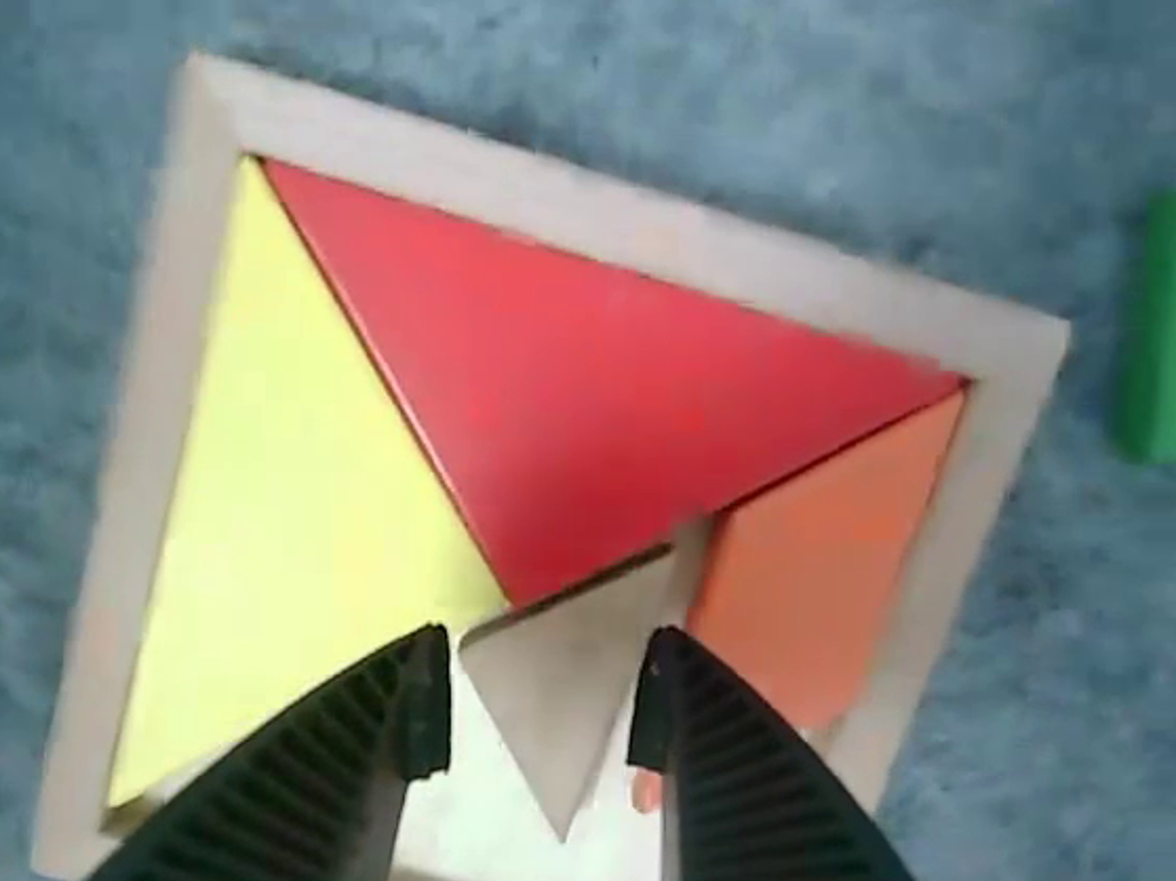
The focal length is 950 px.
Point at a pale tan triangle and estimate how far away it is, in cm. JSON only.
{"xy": [551, 669], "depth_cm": 14.2}
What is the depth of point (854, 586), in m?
0.136
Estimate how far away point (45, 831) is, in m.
0.148
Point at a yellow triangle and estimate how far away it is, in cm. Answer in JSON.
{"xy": [317, 538], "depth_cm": 13.8}
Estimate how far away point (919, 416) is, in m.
0.130
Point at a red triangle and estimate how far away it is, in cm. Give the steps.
Position in the image: (593, 405)
Endpoints: (511, 598), (614, 268)
Apparent span = sqrt((614 - 511)**2 + (598 - 268)**2) = 346 px
Actual span ~ 4.8 cm
Distance = focal length * actual span / apparent span = 950 * 4.8 / 346 = 13.2 cm
